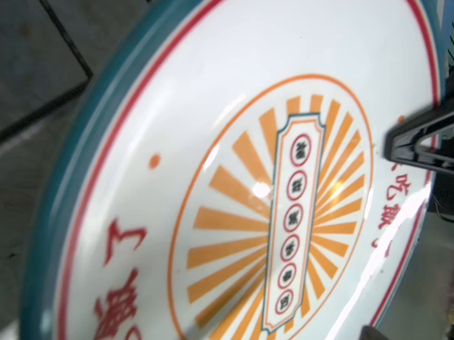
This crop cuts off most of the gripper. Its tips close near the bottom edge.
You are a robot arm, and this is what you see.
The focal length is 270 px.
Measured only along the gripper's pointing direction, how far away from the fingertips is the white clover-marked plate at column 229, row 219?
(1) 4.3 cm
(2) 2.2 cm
2
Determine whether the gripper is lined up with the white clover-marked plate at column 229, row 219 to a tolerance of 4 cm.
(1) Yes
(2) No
1
